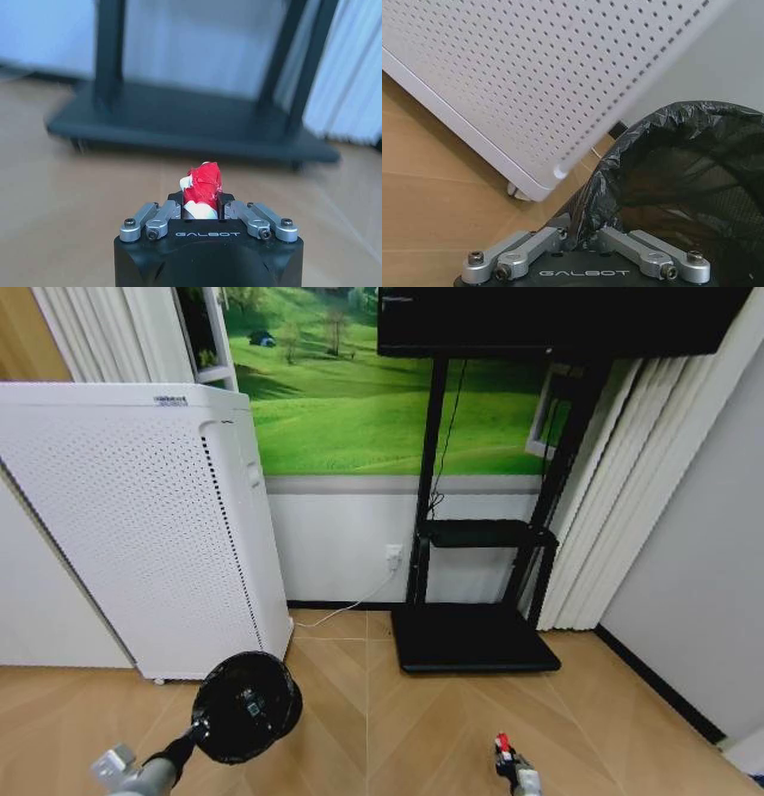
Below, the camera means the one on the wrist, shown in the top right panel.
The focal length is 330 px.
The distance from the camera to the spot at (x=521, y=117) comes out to 536 mm.
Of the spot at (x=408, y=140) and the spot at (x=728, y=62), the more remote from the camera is the spot at (x=728, y=62).
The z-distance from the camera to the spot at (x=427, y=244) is 496 mm.
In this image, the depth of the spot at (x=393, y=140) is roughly 580 mm.
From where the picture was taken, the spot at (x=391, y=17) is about 543 mm away.
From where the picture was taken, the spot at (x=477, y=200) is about 606 mm away.
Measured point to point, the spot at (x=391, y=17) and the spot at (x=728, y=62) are 788 mm apart.
